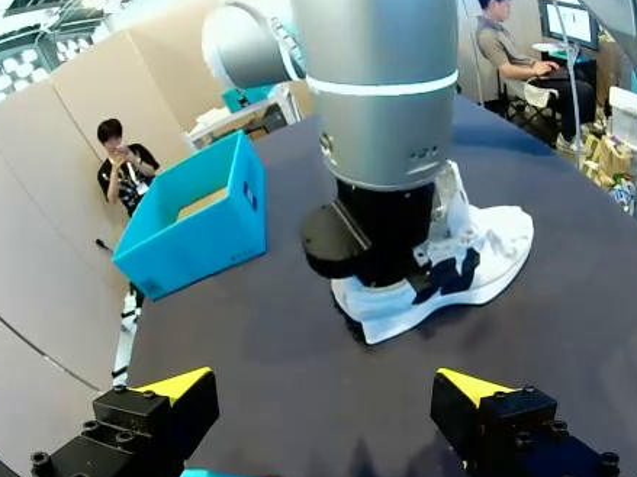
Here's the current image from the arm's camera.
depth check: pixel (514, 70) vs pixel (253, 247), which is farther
It would be pixel (514, 70).
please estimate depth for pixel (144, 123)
I'd estimate 226.0 centimeters.
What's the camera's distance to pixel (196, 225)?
It's about 51.4 centimeters away.
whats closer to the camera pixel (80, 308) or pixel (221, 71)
It's pixel (221, 71).
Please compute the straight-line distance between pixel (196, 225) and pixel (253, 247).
About 11.5 centimeters.
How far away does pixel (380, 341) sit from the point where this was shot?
Depth: 36.6 centimeters.
